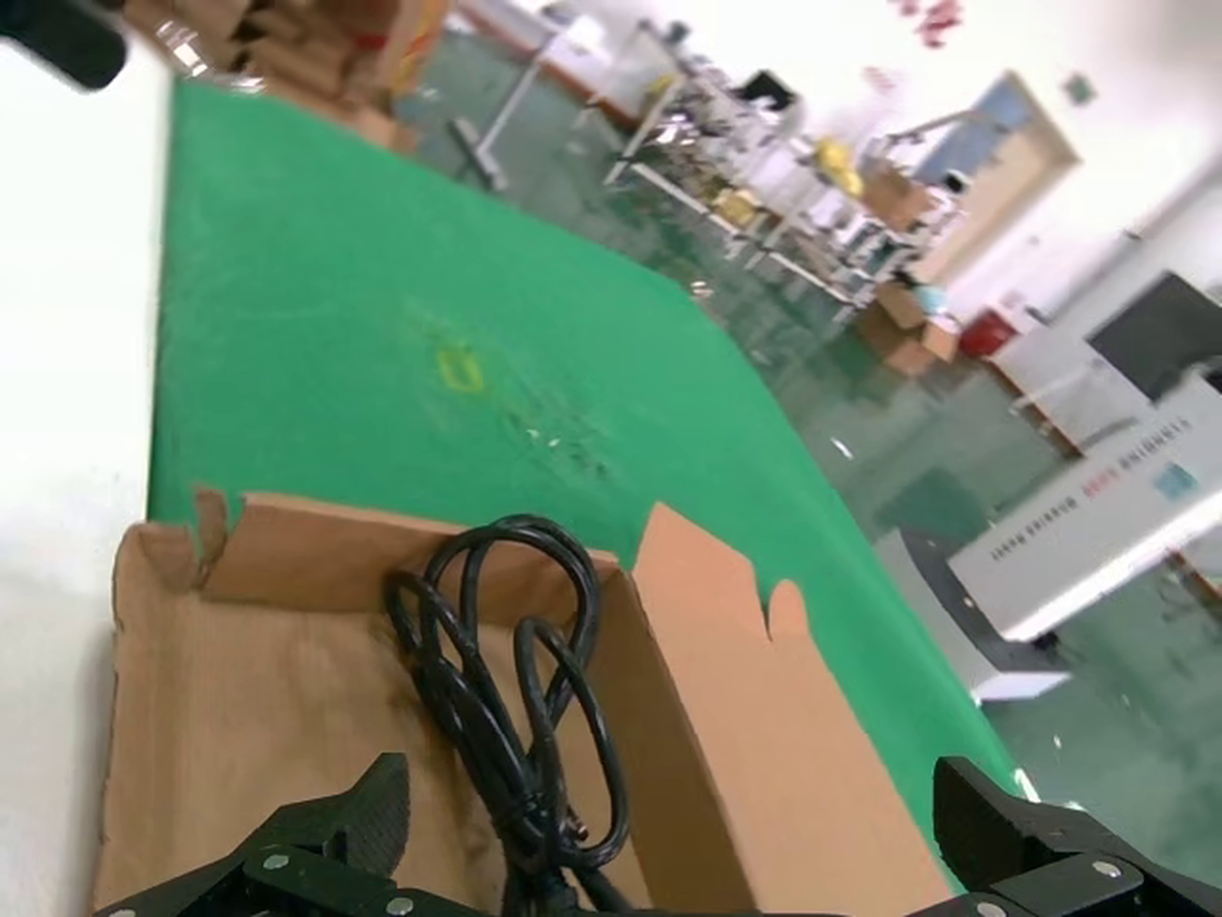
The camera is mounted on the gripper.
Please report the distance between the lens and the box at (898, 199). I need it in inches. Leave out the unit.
189.7

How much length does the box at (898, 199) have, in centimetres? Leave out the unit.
42.7

